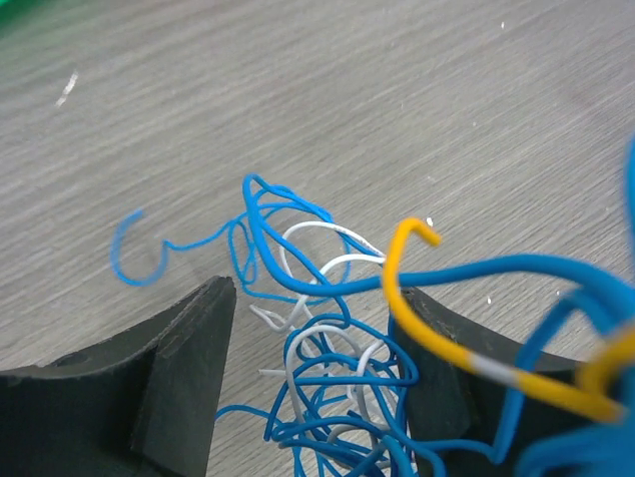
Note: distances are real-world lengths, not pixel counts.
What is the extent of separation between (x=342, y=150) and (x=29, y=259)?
0.191 m

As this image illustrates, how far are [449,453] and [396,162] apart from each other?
201mm

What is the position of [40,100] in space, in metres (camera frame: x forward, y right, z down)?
(0.235, -0.167, -0.083)

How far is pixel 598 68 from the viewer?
30.1 centimetres

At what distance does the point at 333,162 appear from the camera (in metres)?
0.252

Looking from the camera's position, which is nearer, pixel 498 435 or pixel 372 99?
pixel 498 435

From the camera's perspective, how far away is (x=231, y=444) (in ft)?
0.680

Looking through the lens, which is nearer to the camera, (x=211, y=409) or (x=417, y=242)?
(x=211, y=409)

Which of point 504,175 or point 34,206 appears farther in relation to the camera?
point 504,175

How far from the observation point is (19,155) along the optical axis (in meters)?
0.226

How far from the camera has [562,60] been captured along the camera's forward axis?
29.8 centimetres

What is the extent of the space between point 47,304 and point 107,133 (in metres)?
0.104

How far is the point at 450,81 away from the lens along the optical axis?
0.916 ft

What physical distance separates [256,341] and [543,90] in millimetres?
271

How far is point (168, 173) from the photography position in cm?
23.6

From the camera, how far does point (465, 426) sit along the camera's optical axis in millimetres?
75

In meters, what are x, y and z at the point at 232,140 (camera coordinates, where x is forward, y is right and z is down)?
(0.246, -0.053, -0.061)
